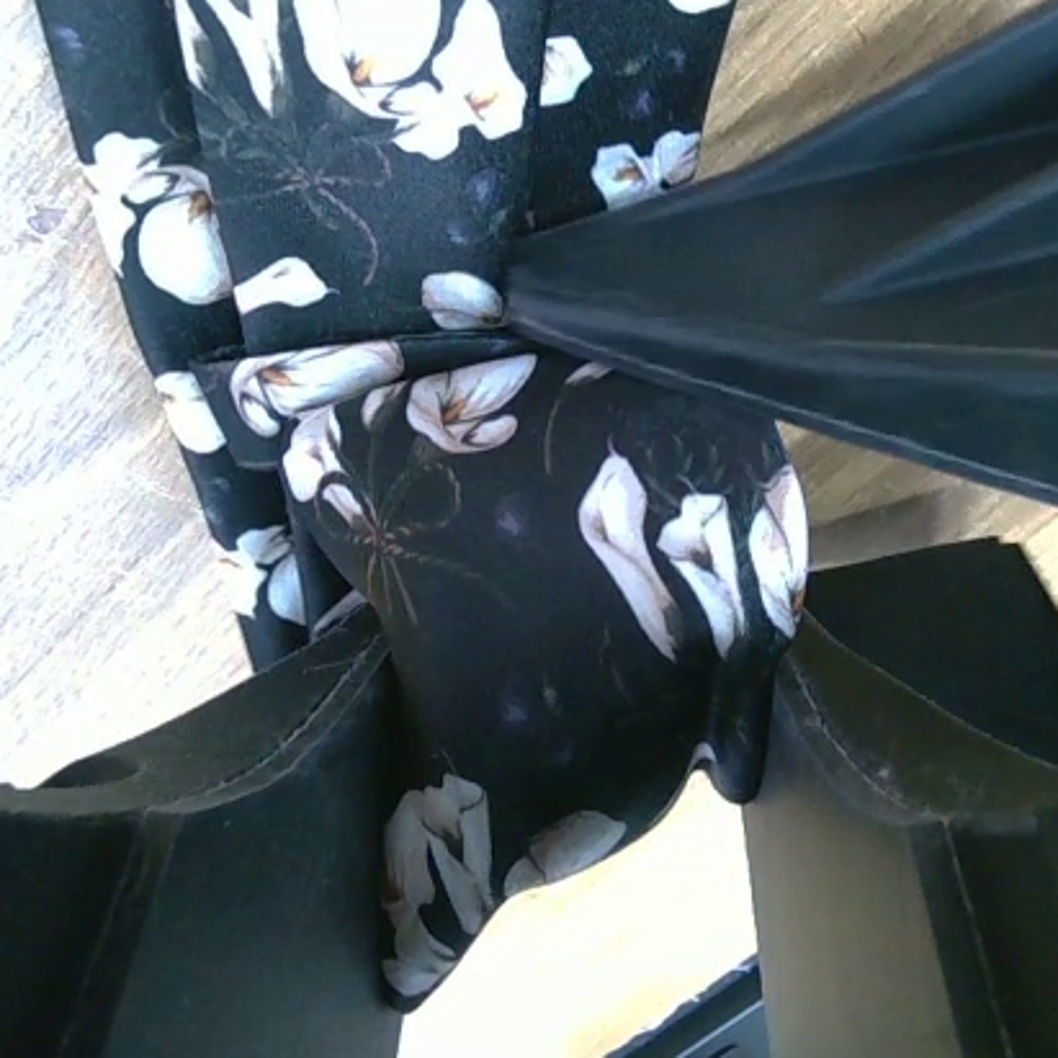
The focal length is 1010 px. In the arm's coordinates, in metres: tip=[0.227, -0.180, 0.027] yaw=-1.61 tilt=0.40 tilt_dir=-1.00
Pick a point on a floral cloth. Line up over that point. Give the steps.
Floral cloth: at (361, 55)
Where the gripper would land: (566, 522)
Offset right in the picture ≈ -0.021 m
Offset up in the picture ≈ 0.078 m
Picture right, in the arm's axes = (cos(yaw), sin(yaw)) = (cos(-1.61), sin(-1.61)) = (-0.039, -0.999)
Picture up, in the arm's axes = (-sin(yaw), cos(yaw)) = (0.999, -0.039)
Move = offset right × picture right + offset up × picture up = -0.021 × (-0.039, -0.999) + 0.078 × (0.999, -0.039) = (0.079, 0.018) m
Target = tip + move = (0.227, -0.180) + (0.079, 0.018) = (0.306, -0.162) m
Length of the move = √(0.079² + 0.018²) = 0.081 m
Lined up before moving (within 0.02 m)? 0.081 ≥ 0.02, so no
